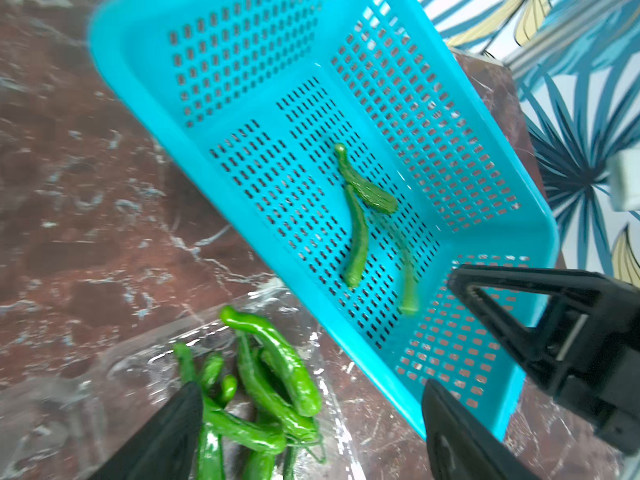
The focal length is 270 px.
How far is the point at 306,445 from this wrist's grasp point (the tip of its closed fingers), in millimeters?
144

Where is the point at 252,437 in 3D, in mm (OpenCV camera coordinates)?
(-46, 125, 181)

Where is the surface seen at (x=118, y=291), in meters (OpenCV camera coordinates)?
(-0.151, 0.036, 0.195)

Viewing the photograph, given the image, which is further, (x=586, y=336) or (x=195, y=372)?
(x=195, y=372)

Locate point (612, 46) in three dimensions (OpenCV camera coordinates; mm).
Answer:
(505, -315, 483)

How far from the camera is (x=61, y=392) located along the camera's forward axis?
0.172 meters

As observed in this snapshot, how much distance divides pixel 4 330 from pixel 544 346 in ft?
1.093

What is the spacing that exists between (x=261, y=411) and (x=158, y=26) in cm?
24.9

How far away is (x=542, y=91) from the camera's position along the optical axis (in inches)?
22.50

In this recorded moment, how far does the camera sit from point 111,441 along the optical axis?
179 mm

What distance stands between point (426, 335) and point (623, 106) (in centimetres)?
54.5

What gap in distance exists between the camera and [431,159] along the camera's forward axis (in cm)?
31.9

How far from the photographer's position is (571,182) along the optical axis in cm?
55.1

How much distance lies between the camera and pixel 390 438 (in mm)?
281

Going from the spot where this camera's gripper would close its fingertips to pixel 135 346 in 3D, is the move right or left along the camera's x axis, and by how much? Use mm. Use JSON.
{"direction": "left", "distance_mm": 134}

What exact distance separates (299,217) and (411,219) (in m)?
0.156

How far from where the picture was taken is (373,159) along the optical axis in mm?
335

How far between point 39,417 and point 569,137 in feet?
2.705

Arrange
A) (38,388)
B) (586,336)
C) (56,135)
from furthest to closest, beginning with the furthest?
(56,135) > (38,388) > (586,336)

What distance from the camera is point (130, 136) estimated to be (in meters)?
0.217

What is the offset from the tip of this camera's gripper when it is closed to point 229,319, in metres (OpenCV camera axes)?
(-0.057, -0.001, 0.081)

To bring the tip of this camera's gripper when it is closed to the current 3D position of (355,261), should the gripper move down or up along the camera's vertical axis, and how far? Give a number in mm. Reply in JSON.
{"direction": "up", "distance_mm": 29}

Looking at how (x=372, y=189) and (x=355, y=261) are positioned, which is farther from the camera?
(x=372, y=189)

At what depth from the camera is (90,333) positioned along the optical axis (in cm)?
18.4

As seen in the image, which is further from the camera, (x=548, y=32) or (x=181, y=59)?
(x=548, y=32)

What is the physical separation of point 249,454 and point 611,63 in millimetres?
772

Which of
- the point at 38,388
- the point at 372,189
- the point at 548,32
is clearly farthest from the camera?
the point at 548,32
